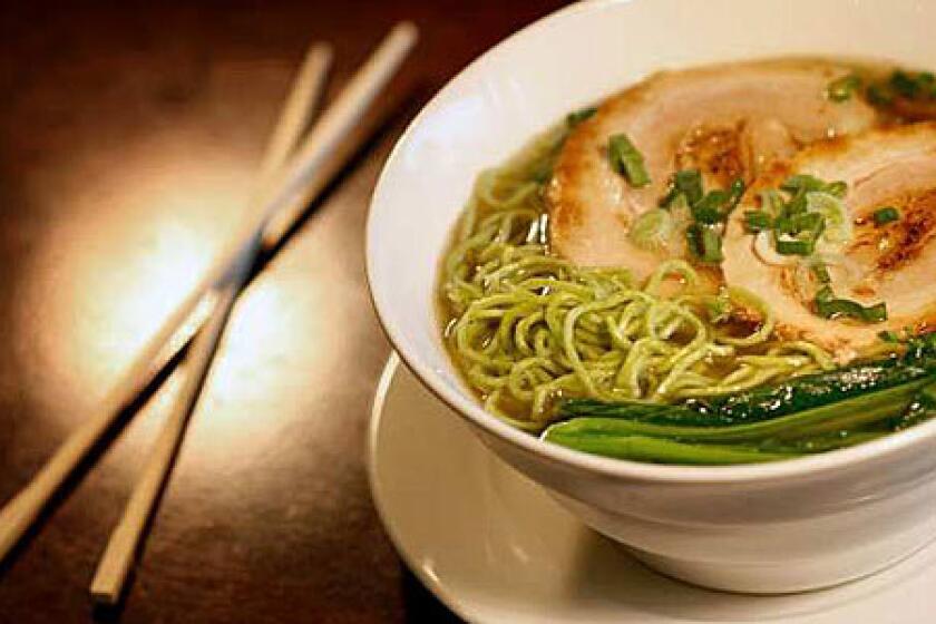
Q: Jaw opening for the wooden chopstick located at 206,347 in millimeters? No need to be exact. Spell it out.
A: seven millimetres
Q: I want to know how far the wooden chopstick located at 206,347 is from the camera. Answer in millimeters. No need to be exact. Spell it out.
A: six hundred thirty millimetres
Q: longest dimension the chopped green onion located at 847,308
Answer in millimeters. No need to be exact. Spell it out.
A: eighteen millimetres
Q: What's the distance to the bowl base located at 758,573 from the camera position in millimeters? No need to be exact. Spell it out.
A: four hundred sixty-nine millimetres
